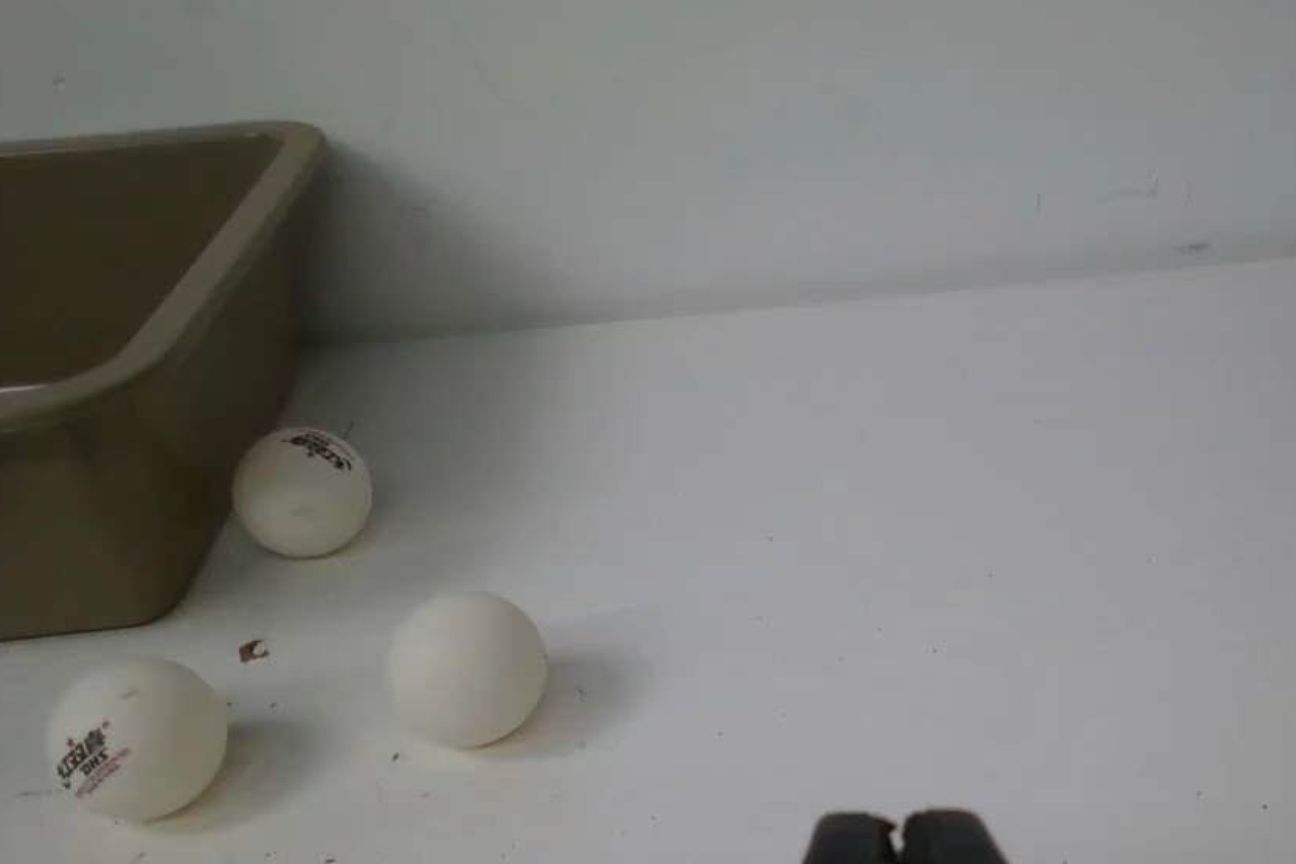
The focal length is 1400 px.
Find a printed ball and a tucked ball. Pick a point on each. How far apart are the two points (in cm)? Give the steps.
Printed ball: at (137, 739), depth ≈ 32.8 cm
Tucked ball: at (300, 494), depth ≈ 41.7 cm
Difference across the image ≈ 6.1 cm
Depth difference = 41.7 − 32.8 = 8.9 cm
Total distance = √(difference across the image² + depth difference²) = √(6.1² + 8.9²) = 10.8 cm
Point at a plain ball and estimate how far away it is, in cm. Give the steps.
Location: (467, 669)
Edges: (387, 677), (547, 664)
Span in the image = √((547 − 387)² + (677 − 664)²) = 161 px
Real span ≈ 3.8 cm
Distance = focal length × real span / span in the image = 1400 × 3.8 / 161 = 33.0 cm
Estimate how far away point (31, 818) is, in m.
0.352
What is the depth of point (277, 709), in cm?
38.1
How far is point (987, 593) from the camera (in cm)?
40.8
